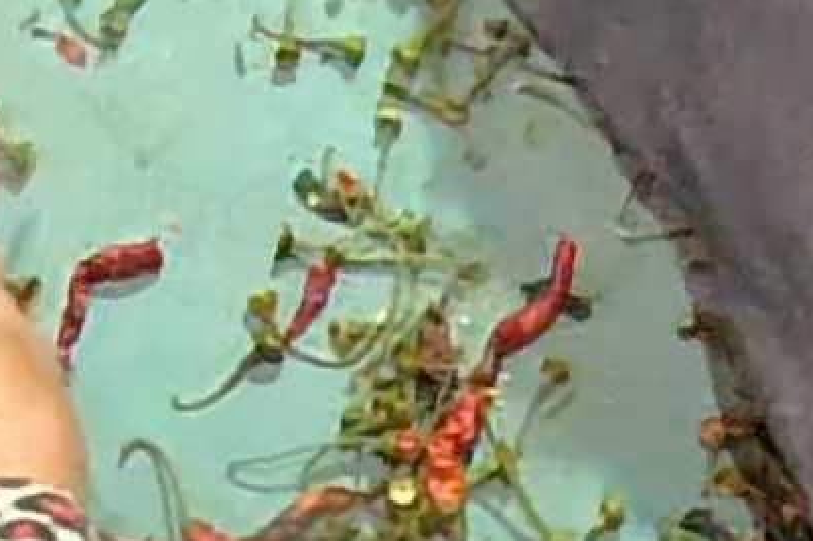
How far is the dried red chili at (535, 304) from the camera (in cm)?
48.6
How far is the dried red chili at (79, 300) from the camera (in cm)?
48.2
